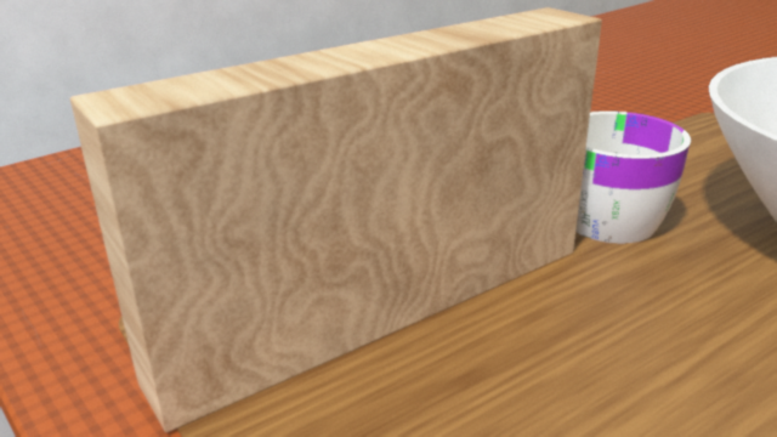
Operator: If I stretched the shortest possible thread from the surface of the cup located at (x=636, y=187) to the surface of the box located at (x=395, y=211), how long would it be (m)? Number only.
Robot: 0.012
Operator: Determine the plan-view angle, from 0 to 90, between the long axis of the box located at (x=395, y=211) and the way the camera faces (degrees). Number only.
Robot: 56
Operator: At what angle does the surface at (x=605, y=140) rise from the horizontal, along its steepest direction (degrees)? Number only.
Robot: 87
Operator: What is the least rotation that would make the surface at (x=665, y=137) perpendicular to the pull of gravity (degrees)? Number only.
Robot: 89
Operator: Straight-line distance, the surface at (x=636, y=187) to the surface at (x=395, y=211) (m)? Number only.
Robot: 0.154
